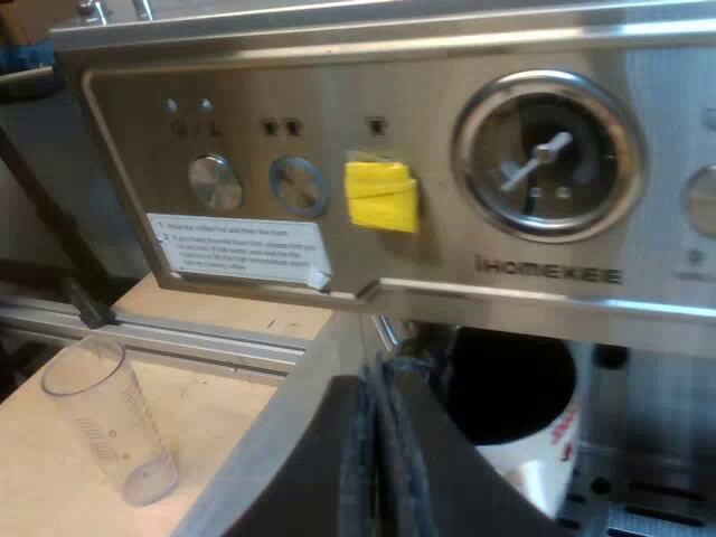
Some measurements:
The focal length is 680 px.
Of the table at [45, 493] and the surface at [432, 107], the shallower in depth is the surface at [432, 107].
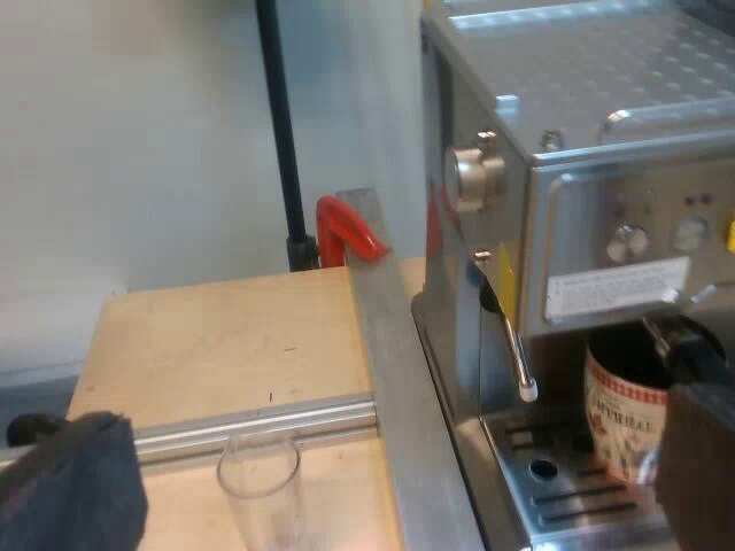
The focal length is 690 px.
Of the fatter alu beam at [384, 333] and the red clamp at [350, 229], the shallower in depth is the fatter alu beam.
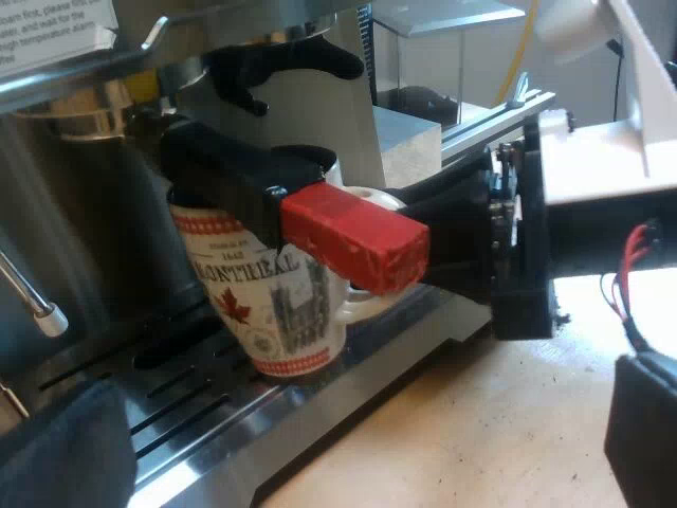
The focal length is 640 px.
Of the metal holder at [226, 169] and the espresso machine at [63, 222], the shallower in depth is the metal holder.
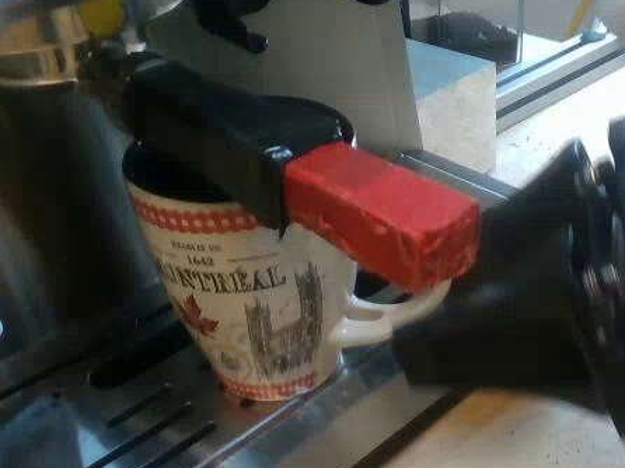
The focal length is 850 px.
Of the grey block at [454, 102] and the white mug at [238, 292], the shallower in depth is the white mug.
